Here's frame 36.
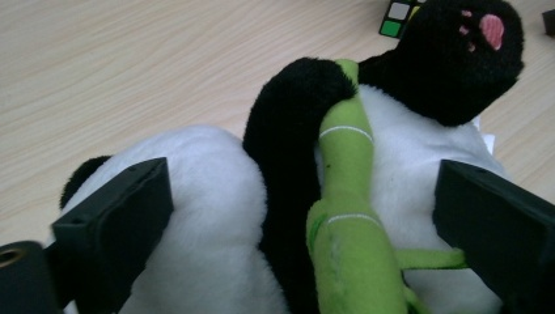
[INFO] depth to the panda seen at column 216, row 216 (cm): 9.8
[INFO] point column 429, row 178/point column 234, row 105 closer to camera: point column 429, row 178
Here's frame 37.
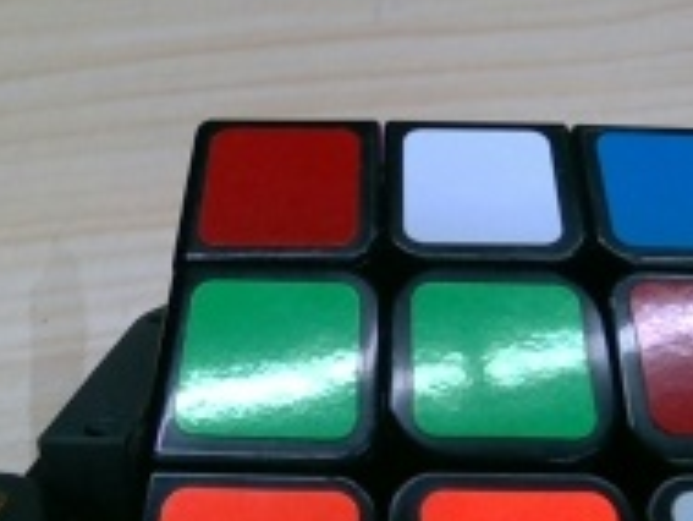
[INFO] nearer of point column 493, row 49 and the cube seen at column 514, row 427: cube seen at column 514, row 427
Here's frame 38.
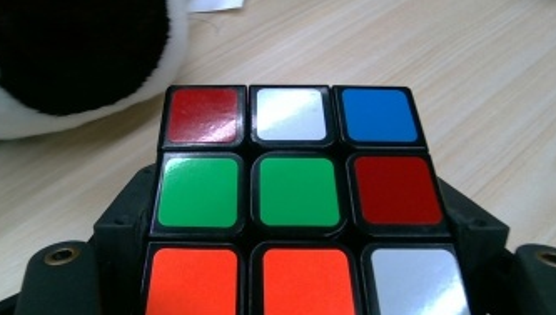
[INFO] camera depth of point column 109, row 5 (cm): 12.8
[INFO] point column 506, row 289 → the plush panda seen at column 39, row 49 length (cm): 14.2
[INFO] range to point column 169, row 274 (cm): 5.5
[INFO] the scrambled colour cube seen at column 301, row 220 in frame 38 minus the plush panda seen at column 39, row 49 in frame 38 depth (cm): -5.4
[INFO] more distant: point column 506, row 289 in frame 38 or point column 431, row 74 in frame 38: point column 431, row 74 in frame 38
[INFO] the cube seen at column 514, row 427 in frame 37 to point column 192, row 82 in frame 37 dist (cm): 15.1
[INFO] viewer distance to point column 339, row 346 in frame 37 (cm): 6.4
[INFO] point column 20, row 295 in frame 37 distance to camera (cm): 15.5
